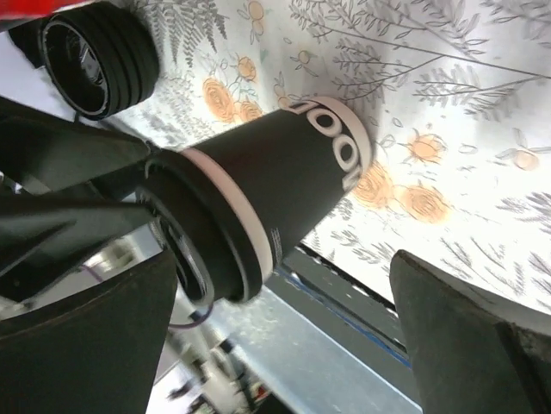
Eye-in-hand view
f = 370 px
Measured from the camera, the cup @ 260,198 is 6.6 inches away.
From where the picture was taken, the point at 212,115 is about 13.2 inches away.
The point at 505,263 appears at a camera distance of 8.0 inches.
The straight-line distance between the cup @ 260,198 and the point at 510,34 is 4.8 inches.
The estimated depth of the point at 399,144 from the camera is 8.3 inches.
The vector from the point at 212,115 to the point at 399,144 has a length of 7.3 inches.
The range from the camera to the point at 161,180 is 6.6 inches.
From where the picture was taken, the point at 307,335 is about 18.4 inches away.
